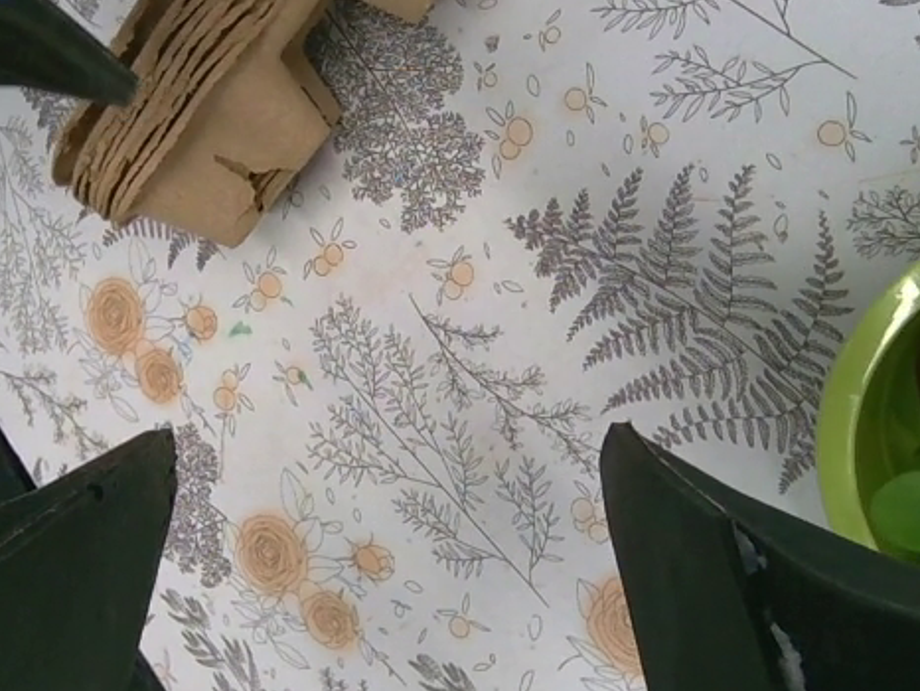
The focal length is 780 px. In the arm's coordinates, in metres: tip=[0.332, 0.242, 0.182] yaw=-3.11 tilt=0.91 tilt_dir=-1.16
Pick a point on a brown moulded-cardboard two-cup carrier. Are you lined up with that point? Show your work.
Brown moulded-cardboard two-cup carrier: at (230, 113)
Spot straight below the gripper: (580, 378)
Offset right in the picture ≈ -0.108 m
Offset up in the picture ≈ 0.096 m
Picture right, in the arm's axes = (cos(yaw), sin(yaw)) = (cos(-3.11), sin(-3.11)) = (-1.000, -0.032)
Picture up, in the arm's axes = (-sin(yaw), cos(yaw)) = (0.032, -1.000)
Move = offset right * picture right + offset up * picture up = -0.108 * (-1.000, -0.032) + 0.096 * (0.032, -1.000) = (0.111, -0.093) m
Goal = tip + move = (0.332, 0.242) + (0.111, -0.093) = (0.443, 0.149) m
Length of the move = sqrt(0.111^2 + (-0.093)^2) = 0.145 m
Lined up (within 0.02 m)? 0.145 >= 0.02, so no
